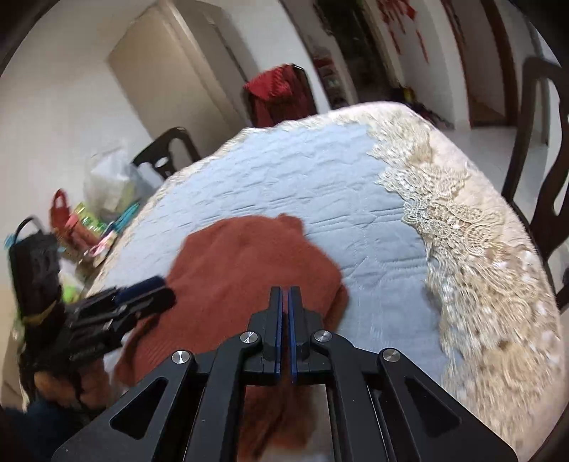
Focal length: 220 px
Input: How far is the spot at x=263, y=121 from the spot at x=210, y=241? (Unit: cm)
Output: 99.3 cm
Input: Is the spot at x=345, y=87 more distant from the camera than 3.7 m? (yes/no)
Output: no
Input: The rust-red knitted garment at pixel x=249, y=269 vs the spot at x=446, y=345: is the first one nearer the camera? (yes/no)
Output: no
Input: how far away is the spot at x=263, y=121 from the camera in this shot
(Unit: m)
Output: 1.011 m
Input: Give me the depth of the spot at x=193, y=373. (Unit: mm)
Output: 60 mm
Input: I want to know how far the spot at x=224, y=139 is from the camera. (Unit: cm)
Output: 113.1 cm
